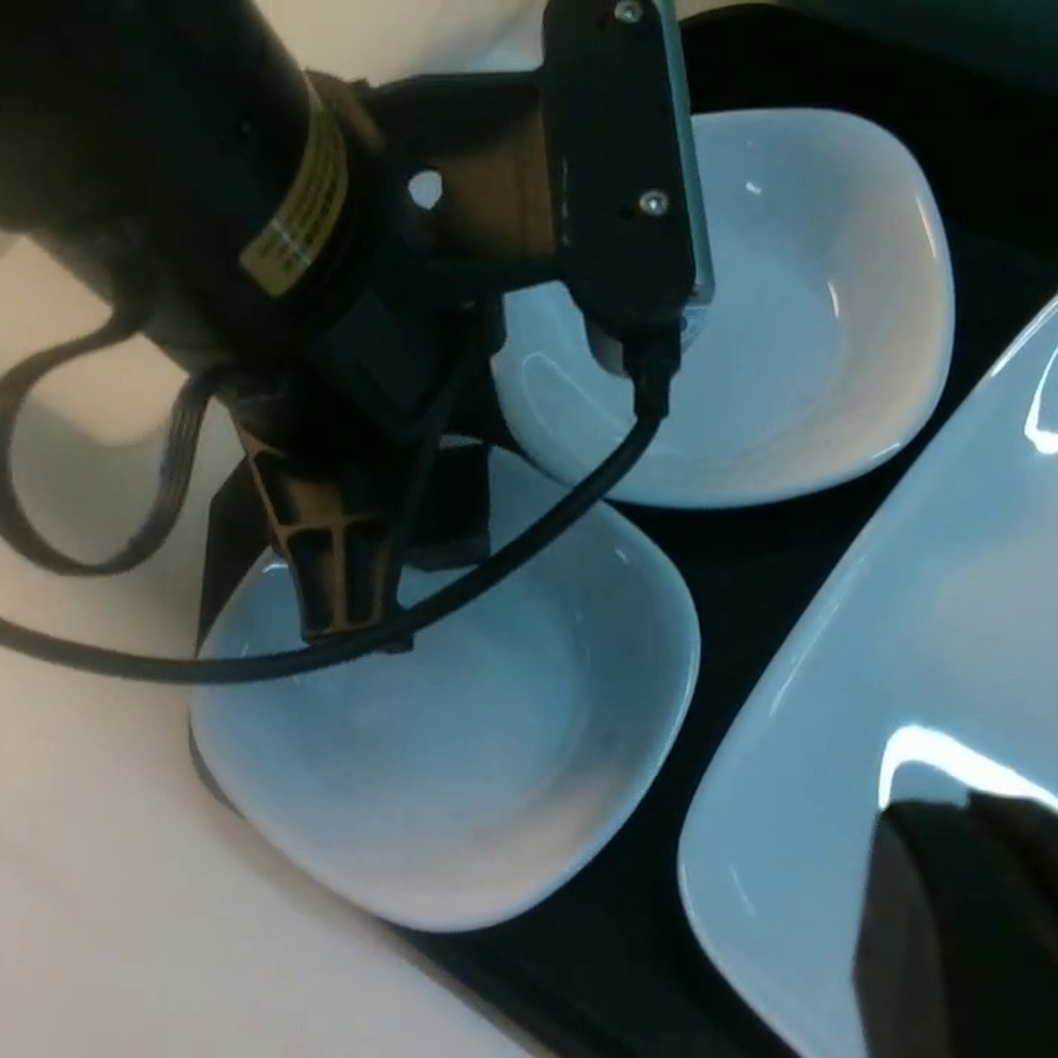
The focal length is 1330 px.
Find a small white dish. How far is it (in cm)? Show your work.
Location: (440, 769)
Edge pixels: (270, 843), (698, 645)
Size in pixels = √((698 − 270)² + (843 − 645)²) = 472 px
Real size ≈ 12.7 cm
Distance from the camera = focal length × real size ÷ size in pixels = 1330 × 12.7 ÷ 472 = 35.8 cm
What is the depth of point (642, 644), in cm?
36.0
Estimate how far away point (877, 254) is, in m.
0.38
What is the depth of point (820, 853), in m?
0.34
